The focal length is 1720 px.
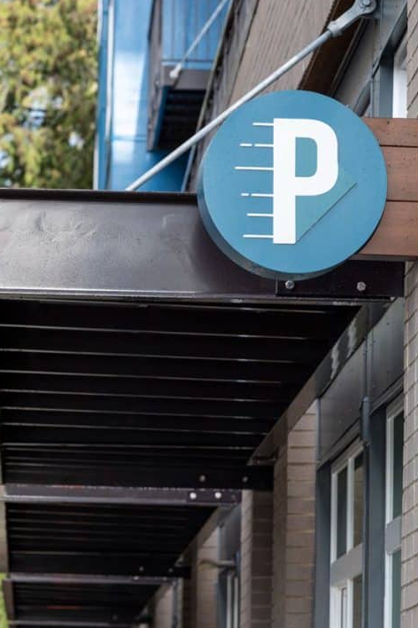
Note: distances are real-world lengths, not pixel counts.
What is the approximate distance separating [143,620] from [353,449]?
660 inches

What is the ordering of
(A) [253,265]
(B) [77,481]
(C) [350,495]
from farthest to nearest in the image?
(B) [77,481], (C) [350,495], (A) [253,265]

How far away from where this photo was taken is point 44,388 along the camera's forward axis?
920 centimetres

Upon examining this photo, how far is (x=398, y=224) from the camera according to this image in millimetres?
6273

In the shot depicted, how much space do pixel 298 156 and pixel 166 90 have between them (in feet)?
48.0

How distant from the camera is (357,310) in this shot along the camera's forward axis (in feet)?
24.5

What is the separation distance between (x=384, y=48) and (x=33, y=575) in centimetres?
1267

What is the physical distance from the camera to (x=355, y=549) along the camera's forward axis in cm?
887

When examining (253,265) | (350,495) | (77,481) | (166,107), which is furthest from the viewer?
(166,107)

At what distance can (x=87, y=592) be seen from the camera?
2190cm

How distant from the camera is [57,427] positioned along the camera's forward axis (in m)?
10.3

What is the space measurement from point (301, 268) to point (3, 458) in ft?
17.6

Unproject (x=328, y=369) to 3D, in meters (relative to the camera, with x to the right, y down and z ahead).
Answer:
(0.60, 0.28, 8.65)

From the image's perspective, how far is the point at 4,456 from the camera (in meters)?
11.2

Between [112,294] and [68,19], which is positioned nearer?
[112,294]

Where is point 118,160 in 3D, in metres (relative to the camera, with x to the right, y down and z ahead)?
(-1.27, -2.15, 24.09)

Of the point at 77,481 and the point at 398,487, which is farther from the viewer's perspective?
the point at 77,481

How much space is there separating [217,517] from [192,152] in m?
4.78

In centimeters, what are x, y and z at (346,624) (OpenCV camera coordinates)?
(75, 169, 943)

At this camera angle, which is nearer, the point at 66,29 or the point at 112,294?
the point at 112,294

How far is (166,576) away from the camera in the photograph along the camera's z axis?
762 inches

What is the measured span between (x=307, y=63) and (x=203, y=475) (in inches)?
133

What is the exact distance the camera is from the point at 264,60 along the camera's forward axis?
467 inches
